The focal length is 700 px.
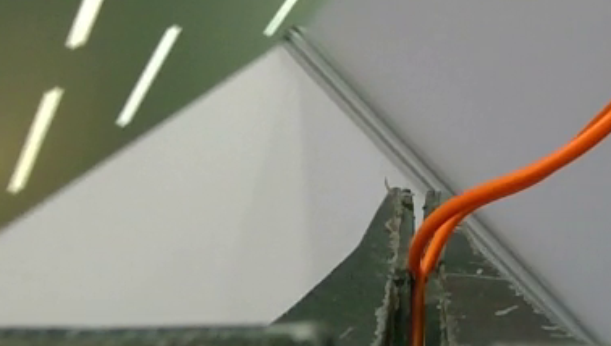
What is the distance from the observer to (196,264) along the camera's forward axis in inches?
35.11

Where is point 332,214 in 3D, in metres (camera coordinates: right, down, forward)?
(0.042, 0.059, 1.024)

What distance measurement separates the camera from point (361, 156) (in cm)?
110.7

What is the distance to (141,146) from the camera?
0.929 m

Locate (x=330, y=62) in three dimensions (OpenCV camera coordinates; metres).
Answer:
(0.044, -0.181, 1.143)

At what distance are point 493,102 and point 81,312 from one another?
0.601 meters

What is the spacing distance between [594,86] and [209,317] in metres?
0.573

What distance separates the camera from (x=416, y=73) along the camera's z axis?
3.466 ft

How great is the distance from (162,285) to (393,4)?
0.503m

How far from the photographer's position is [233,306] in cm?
88.9

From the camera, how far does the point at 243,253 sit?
93.0 centimetres

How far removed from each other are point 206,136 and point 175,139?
0.044 m

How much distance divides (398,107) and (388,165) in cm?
9.6

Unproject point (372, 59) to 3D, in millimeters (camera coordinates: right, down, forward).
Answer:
(108, -180, 1094)

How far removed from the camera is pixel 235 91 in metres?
1.044

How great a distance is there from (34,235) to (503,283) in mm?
794

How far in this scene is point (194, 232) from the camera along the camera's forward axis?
2.992 ft

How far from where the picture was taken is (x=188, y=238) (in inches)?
35.59
